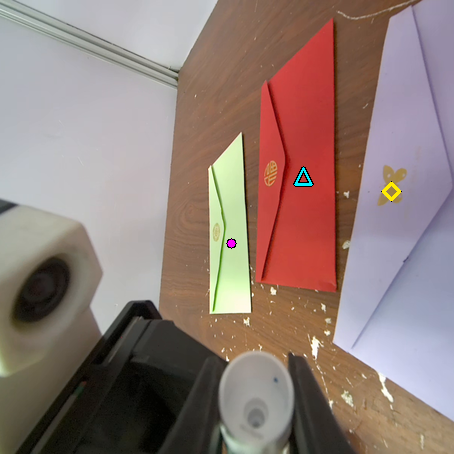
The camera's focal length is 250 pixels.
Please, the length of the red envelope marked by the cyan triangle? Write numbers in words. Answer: twenty-five centimetres
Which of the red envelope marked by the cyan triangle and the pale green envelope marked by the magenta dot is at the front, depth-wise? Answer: the red envelope
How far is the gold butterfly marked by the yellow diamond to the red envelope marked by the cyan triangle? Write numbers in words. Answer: ten centimetres
